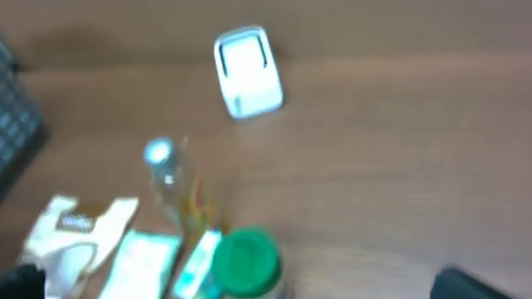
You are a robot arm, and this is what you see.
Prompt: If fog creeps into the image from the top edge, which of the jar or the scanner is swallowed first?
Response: the scanner

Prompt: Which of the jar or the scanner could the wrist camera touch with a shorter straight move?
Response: the jar

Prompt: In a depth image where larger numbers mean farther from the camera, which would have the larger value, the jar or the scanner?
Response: the scanner

